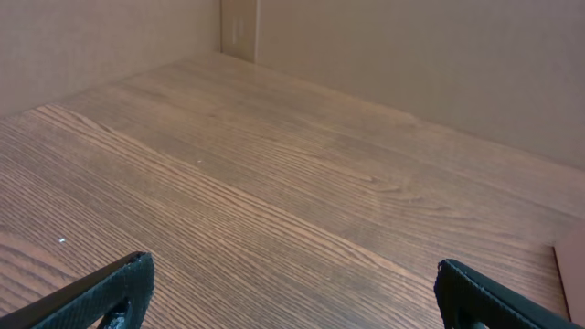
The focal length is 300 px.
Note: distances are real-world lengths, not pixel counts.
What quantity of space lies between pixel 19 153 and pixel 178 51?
0.370 meters

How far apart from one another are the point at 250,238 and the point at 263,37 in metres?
0.501

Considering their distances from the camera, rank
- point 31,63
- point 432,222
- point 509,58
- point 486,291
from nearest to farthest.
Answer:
point 486,291, point 432,222, point 31,63, point 509,58

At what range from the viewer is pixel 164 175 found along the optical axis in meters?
0.350

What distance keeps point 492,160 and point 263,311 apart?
0.446 metres

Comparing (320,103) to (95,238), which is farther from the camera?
(320,103)

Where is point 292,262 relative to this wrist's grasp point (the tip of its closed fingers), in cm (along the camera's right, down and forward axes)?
(0.0, 5.8, 18.4)

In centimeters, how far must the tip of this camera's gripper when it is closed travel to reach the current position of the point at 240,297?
17.3

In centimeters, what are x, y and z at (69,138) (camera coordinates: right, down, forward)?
(-28.8, -3.5, 37.9)

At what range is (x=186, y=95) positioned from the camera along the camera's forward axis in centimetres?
52.0

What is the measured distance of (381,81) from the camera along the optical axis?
0.579 m

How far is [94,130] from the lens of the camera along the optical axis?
401 millimetres

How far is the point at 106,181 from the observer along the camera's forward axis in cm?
32.8

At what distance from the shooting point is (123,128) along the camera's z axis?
41.4 centimetres

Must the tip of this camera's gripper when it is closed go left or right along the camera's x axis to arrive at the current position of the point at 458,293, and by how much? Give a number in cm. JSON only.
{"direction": "right", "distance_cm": 4.8}

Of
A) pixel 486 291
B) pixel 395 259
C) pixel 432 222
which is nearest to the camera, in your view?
pixel 486 291

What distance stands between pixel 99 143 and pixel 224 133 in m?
0.161

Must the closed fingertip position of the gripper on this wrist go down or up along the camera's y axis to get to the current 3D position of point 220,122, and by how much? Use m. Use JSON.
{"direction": "up", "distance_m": 0.100}

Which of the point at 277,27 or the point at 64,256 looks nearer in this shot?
the point at 64,256

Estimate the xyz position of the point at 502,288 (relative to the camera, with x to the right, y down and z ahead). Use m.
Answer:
(0.051, 0.030, 0.071)

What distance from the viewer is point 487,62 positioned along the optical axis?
0.484m

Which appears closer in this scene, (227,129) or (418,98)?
(227,129)

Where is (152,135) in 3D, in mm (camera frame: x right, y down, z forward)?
(-196, -41, 410)

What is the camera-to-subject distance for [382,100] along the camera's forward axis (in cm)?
59.8

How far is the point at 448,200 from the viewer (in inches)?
15.16

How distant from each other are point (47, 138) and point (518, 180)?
0.662 metres

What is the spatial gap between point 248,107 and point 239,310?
1.160ft
